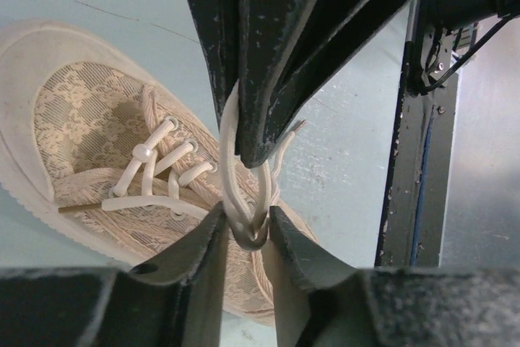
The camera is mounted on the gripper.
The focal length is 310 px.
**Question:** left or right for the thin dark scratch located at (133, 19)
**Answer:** Hmm, left.

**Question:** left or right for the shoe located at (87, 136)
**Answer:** Hmm, left.

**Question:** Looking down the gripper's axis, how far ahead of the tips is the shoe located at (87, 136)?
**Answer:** 3.6 centimetres or so.

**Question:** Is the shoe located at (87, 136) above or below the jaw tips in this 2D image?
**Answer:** In the 2D image, the shoe located at (87, 136) is above the jaw tips.

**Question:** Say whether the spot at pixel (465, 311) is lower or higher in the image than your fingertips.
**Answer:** The spot at pixel (465, 311) is lower in the image.

